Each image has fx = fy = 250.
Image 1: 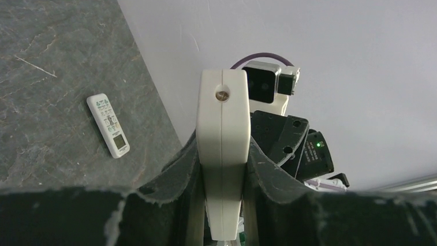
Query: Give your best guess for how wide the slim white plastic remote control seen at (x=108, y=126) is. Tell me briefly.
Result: Probably around 1.7 in.
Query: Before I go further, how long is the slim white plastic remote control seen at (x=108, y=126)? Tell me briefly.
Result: I make the slim white plastic remote control seen at (x=108, y=126) about 5.1 in.
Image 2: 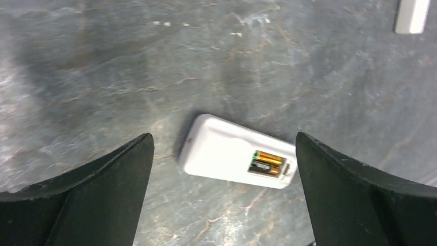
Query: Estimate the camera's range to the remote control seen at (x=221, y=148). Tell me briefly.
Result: It's about 7.8 in away.
